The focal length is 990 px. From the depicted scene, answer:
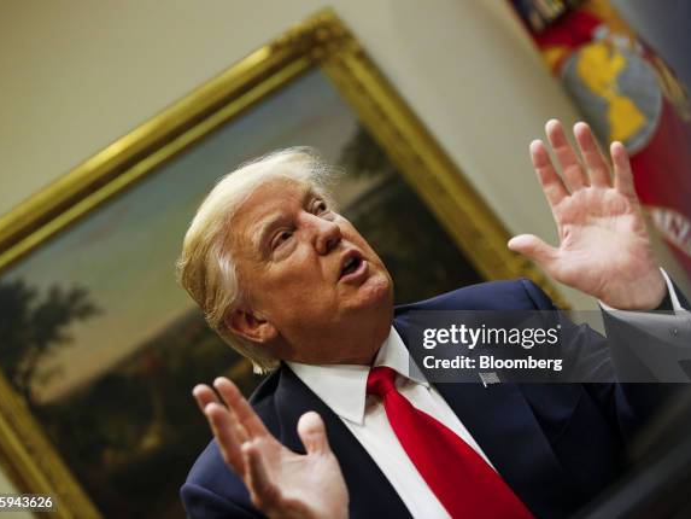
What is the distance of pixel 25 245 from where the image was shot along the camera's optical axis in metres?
2.35

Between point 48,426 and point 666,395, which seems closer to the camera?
point 666,395

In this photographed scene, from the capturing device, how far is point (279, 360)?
1.65 m

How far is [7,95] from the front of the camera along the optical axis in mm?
2316

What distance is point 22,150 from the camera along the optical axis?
7.42 ft

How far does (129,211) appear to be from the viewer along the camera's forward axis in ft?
8.15

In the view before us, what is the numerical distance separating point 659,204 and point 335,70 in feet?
3.37

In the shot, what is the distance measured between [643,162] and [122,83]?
152 cm

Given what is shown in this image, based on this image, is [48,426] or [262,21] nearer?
[48,426]

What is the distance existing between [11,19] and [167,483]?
3.93 feet

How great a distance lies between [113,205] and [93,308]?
10.3 inches

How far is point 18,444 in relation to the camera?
2135 millimetres

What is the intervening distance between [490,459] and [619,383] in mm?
235

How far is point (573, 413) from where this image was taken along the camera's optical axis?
5.23ft

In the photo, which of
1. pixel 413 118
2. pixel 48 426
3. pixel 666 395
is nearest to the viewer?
pixel 666 395

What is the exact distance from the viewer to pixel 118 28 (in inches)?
101

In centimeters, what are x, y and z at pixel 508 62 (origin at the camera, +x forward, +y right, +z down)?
(305, 50, -61)

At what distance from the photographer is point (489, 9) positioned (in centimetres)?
309

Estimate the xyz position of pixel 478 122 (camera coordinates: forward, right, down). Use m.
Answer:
(2.88, 0.39, -0.40)

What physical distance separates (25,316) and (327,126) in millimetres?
1000

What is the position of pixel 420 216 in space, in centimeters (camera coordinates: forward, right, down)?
(287, 22, -12)

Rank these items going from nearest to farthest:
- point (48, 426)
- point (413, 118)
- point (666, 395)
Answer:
point (666, 395), point (48, 426), point (413, 118)

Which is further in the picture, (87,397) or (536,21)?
(536,21)
